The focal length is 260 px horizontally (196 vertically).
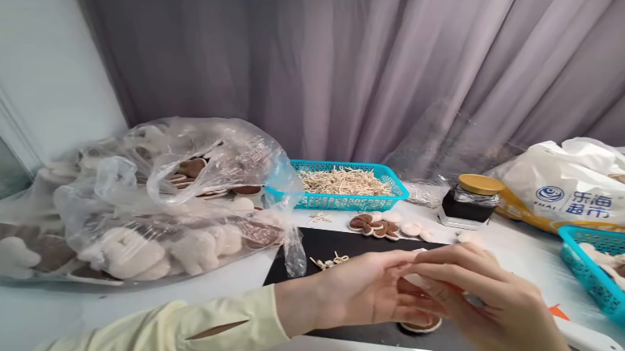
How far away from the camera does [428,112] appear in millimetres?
560

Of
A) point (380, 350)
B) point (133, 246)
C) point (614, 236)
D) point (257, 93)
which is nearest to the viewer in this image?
point (380, 350)

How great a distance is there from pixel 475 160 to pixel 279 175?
1.254 ft

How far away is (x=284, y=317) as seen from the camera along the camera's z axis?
0.196m

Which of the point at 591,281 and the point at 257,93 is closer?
the point at 591,281

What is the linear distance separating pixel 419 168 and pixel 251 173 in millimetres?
416

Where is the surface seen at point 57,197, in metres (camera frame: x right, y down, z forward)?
(-0.359, 0.043, 0.384)

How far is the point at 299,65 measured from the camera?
1.796 ft

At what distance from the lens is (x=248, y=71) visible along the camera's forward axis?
0.602 meters

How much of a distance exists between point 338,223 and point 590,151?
0.419 m

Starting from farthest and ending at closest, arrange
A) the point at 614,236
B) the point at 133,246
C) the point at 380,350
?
1. the point at 614,236
2. the point at 133,246
3. the point at 380,350

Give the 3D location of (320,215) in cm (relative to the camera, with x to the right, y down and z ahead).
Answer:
(1.7, 10.4, 49.2)

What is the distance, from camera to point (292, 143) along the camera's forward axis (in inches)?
26.10

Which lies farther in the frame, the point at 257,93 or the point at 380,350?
the point at 257,93

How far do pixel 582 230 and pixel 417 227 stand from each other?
27.3 cm

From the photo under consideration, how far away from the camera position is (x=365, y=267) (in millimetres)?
211

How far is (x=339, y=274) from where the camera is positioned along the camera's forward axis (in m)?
0.205

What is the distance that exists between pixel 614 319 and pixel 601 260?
109 millimetres

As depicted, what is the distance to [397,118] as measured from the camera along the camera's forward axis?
591mm

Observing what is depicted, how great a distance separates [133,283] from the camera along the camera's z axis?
12.27 inches

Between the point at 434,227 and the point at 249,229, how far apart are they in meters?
0.338

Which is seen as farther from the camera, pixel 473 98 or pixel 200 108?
pixel 200 108

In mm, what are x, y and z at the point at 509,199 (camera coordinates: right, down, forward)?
(399, 64, 498)
